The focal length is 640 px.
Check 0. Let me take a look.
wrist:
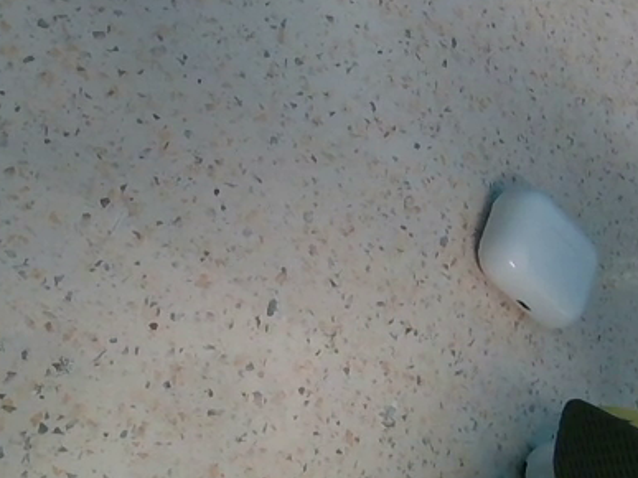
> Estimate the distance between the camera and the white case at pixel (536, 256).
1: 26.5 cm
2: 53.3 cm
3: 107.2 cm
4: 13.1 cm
1
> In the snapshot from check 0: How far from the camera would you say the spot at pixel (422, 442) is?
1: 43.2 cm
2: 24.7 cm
2
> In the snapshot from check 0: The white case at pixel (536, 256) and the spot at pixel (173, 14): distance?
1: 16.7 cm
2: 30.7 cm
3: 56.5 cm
1
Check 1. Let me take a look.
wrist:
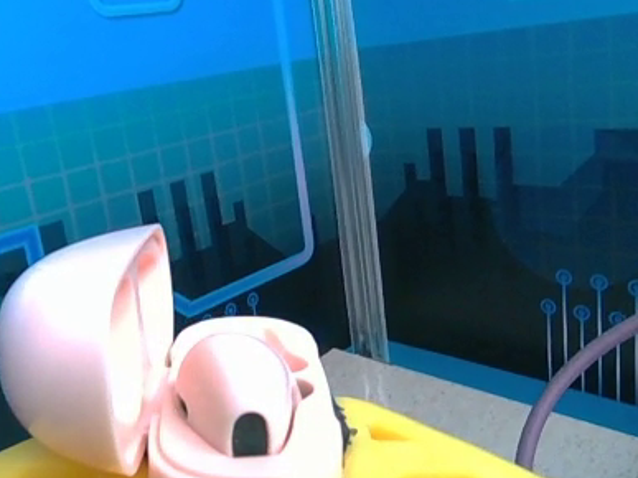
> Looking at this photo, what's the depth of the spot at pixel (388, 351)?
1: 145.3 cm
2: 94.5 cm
2
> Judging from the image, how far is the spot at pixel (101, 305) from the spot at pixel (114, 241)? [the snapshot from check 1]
1.7 cm
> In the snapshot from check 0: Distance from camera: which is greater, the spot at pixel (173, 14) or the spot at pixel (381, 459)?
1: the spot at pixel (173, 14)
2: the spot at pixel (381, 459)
2
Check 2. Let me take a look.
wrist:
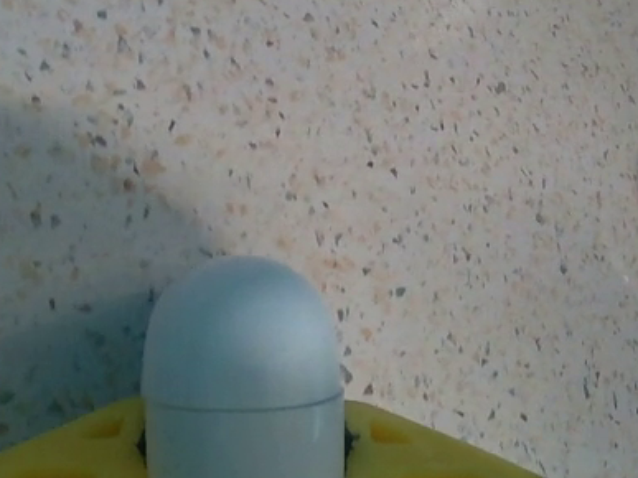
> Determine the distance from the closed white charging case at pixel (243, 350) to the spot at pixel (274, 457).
1.1 cm
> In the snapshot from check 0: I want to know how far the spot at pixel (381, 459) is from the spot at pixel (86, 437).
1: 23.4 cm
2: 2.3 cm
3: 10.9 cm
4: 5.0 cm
3
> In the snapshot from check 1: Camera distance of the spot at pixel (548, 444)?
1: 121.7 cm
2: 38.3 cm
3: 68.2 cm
3
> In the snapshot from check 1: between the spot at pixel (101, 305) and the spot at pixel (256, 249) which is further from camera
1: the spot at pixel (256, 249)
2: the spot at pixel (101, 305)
1
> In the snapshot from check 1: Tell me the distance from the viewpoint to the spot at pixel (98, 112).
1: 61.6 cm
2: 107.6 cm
1
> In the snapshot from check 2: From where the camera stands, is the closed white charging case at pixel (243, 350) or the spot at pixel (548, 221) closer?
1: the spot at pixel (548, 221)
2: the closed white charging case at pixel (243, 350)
2
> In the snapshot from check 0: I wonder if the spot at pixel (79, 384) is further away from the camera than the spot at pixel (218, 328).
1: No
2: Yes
1
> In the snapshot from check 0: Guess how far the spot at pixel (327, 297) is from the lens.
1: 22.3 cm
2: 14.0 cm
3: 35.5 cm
1
